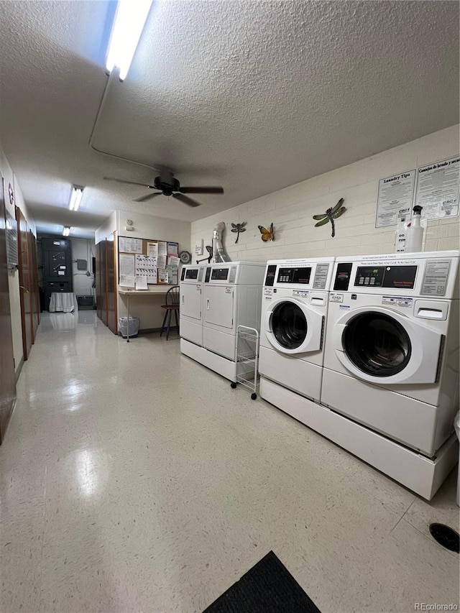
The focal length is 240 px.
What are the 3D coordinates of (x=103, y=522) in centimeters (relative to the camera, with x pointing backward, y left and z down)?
(-119, 63, 107)

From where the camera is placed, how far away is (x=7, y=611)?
2.84 ft

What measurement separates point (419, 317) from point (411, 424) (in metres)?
0.62

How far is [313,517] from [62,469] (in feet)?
4.93

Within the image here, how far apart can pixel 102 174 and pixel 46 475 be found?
9.95 feet

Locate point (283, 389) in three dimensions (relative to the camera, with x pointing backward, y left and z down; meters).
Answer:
(-2.19, -0.49, 0.76)

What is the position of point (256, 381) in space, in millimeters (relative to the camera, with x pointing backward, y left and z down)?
(-2480, -271, 773)

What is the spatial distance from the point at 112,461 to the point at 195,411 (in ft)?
2.53

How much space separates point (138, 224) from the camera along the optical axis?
454 cm

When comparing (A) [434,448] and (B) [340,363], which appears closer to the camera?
(A) [434,448]

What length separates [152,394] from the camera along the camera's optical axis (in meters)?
2.48

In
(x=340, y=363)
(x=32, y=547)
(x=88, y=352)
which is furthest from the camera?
(x=88, y=352)

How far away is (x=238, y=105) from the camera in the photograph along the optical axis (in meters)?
1.72

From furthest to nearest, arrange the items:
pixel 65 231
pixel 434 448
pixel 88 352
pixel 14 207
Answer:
pixel 65 231
pixel 88 352
pixel 14 207
pixel 434 448

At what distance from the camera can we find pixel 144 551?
1.08 m

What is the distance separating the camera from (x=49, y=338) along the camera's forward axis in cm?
447

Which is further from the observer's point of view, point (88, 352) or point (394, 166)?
point (88, 352)

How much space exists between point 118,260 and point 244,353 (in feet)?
9.94

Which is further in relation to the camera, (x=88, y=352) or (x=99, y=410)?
(x=88, y=352)

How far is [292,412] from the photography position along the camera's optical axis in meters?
2.11

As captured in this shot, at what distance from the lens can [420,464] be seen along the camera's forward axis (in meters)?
1.37

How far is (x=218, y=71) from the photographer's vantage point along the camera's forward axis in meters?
1.45

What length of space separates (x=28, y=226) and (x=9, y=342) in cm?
343
